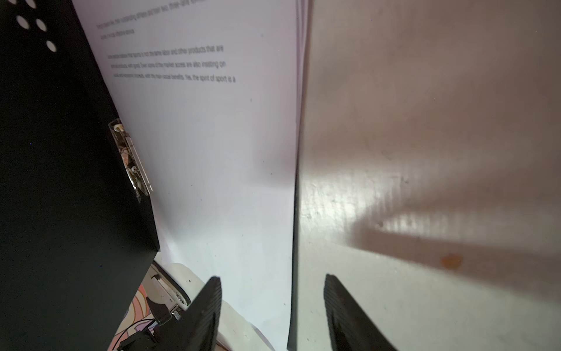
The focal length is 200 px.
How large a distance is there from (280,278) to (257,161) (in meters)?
0.093

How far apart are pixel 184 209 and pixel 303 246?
0.136 metres

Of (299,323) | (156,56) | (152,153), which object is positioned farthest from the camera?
(152,153)

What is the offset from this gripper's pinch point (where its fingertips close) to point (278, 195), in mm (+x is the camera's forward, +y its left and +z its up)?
(22, -6, 39)

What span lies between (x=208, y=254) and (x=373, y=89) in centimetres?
21.7

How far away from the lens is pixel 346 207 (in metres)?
0.095

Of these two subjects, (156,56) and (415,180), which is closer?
(415,180)

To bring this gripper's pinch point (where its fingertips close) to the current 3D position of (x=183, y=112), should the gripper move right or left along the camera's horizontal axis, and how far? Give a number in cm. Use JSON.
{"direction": "left", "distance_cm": 5.7}

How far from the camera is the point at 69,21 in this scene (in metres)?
0.168

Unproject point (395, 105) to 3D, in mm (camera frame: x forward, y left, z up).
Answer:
(66, -42, 22)

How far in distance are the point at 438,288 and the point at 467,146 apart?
0.060m

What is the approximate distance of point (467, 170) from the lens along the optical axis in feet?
0.205

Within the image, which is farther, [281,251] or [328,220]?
[281,251]

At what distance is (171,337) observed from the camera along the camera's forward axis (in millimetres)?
61

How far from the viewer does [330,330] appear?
8.5 centimetres

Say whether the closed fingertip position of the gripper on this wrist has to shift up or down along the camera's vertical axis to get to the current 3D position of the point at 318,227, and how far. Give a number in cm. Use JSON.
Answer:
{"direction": "up", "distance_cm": 2.3}

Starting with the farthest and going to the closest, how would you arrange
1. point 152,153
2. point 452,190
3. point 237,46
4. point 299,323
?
point 152,153
point 299,323
point 237,46
point 452,190

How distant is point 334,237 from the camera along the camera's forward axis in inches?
4.21

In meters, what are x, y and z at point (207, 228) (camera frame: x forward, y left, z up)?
(0.191, 0.061, -0.049)

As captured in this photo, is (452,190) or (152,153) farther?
(152,153)

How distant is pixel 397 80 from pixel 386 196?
4.1 cm

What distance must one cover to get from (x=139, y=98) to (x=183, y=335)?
6.55 inches

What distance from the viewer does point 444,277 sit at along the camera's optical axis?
0.265 ft

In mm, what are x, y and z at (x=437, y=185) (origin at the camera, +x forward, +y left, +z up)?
(69, -59, -4)

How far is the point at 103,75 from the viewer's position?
182 millimetres

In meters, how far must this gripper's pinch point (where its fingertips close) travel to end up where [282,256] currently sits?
0.047

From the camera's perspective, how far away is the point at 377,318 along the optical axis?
113mm
